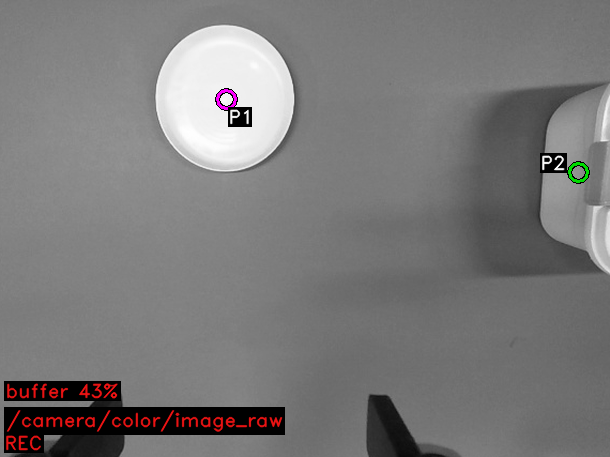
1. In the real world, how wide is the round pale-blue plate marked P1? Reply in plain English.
Close to 18.6 centimeters.
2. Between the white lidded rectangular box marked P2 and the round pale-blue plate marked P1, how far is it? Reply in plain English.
I get 43.8 centimeters.
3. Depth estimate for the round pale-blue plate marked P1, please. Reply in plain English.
It's about 55.6 centimeters away.
